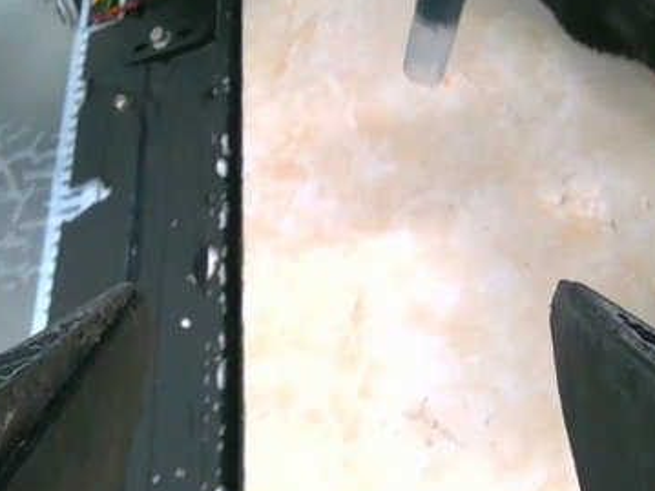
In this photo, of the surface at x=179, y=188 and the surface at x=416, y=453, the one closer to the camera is the surface at x=416, y=453.
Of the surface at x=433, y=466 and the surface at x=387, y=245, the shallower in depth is the surface at x=433, y=466.
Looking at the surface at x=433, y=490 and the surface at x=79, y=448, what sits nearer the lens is the surface at x=79, y=448.
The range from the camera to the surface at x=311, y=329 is 40.1 centimeters.
